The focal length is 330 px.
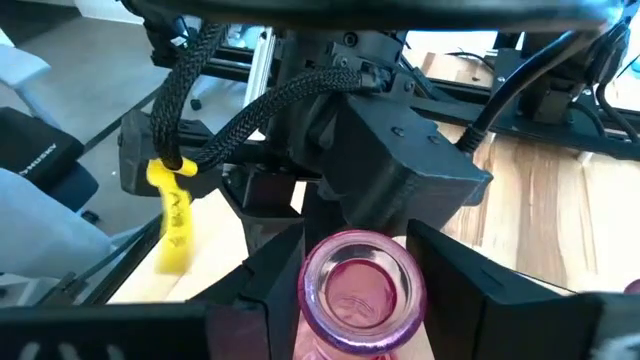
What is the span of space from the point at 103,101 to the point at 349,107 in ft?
7.884

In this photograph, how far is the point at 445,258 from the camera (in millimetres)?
76

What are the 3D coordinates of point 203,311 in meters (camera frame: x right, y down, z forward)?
(-0.013, 0.014, 0.035)

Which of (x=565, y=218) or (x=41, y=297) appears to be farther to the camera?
(x=565, y=218)

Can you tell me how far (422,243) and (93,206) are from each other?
172.4 cm

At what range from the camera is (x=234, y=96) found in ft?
6.275

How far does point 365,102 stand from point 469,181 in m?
0.050

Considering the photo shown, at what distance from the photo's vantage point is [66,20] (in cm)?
295.9

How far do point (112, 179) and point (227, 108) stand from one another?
26.93 inches

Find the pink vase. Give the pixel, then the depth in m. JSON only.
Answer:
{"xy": [361, 285], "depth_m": 0.088}

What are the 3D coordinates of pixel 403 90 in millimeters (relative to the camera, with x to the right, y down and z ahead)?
(37, -43, 154)

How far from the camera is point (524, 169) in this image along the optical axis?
383 mm

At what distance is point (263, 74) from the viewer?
1.525ft

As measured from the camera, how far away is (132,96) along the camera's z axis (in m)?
2.029

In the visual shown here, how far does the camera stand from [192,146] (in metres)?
0.120

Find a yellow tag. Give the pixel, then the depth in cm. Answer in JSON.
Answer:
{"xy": [172, 216], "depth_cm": 10.2}

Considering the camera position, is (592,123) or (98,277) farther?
(592,123)

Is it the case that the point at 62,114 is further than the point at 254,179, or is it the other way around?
the point at 62,114

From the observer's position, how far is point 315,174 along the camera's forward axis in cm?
15.9
